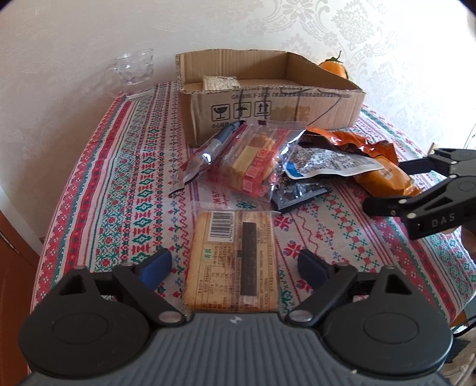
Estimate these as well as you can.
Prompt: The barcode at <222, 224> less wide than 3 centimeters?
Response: Yes

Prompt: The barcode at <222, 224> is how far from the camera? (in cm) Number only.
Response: 15.4

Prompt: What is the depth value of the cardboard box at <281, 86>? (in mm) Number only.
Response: 221

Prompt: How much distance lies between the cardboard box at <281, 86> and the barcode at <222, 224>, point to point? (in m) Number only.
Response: 0.169

